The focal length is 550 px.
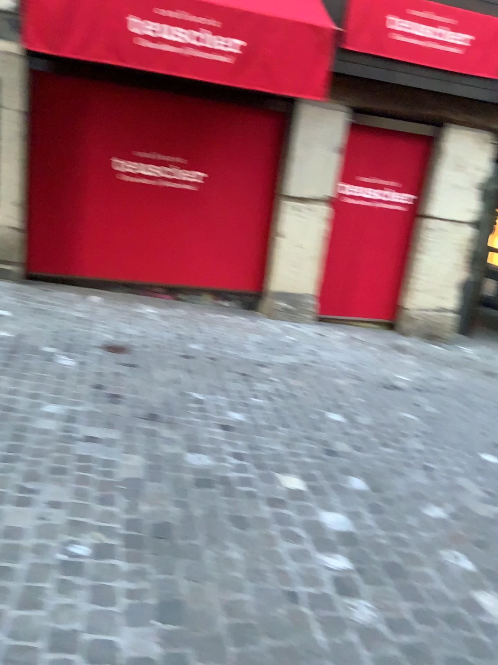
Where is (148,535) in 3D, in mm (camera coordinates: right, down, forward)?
(-370, 774, 2031)

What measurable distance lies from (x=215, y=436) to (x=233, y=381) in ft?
3.03

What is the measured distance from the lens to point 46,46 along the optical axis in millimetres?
4047

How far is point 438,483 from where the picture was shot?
2.95 metres

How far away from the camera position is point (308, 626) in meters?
1.74

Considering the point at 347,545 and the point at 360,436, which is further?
the point at 360,436

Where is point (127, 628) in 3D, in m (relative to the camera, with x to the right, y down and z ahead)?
(-0.35, 0.87, 1.58)

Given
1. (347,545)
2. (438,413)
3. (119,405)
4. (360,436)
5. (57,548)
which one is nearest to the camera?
(57,548)

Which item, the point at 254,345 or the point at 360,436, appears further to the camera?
the point at 254,345

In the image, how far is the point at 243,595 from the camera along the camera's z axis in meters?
1.82

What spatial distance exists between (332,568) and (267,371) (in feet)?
7.36

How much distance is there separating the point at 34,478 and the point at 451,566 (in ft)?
5.66

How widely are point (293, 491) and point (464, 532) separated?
31.2 inches

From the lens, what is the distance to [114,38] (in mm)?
4094

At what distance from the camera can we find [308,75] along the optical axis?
4.47 m

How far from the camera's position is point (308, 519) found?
235 centimetres

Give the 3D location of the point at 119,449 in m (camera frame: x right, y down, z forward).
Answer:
(-0.61, 0.59, 2.63)

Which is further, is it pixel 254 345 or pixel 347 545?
pixel 254 345

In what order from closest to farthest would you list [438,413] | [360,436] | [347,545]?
[347,545] < [360,436] < [438,413]

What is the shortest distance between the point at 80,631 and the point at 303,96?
415 cm

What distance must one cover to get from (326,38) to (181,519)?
12.9ft

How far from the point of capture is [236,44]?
168 inches

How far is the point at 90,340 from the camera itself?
4109mm
